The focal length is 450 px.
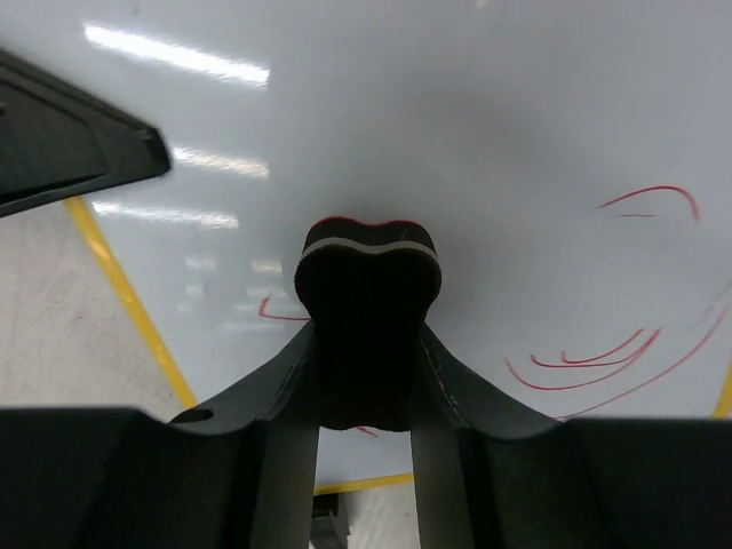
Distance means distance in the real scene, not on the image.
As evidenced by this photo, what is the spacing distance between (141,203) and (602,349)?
0.544 feet

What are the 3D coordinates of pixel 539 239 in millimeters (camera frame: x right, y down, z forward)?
(55, -13, 143)

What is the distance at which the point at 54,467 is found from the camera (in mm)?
32

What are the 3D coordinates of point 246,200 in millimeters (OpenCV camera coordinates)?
(-36, -24, 135)

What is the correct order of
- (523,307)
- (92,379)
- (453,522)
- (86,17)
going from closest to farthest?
(453,522) → (86,17) → (523,307) → (92,379)

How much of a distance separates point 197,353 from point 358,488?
0.097 metres

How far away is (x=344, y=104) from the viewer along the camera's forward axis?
12.2 cm

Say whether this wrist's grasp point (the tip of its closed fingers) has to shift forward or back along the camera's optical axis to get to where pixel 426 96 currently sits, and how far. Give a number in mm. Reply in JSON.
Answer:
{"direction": "back", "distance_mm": 28}

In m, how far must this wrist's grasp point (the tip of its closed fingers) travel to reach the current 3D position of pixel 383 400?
0.023

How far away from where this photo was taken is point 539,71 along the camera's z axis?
0.119 meters

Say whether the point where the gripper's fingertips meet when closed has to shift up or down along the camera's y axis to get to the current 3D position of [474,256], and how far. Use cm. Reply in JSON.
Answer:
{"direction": "up", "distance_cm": 2.5}

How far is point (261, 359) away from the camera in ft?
0.533

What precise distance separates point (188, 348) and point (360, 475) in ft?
0.305

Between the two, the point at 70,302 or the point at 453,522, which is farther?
the point at 70,302

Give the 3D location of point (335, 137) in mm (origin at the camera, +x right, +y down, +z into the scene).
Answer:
(-9, -41, 127)

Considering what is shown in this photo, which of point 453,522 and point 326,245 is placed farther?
point 326,245

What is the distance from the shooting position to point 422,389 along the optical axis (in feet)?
0.299

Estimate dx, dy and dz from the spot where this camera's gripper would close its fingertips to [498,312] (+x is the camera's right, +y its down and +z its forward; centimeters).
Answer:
(4.7, -0.6, 0.7)

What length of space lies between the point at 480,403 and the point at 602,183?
0.089 metres

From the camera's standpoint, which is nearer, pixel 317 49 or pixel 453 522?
pixel 453 522

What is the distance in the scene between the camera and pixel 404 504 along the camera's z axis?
21.8 centimetres

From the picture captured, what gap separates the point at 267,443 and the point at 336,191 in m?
0.090

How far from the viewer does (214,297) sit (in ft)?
0.495

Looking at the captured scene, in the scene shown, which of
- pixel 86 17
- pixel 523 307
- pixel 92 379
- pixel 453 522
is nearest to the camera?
pixel 453 522

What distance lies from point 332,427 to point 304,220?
69mm

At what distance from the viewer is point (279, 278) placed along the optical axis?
14.5 cm

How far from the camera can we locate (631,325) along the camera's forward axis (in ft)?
0.523
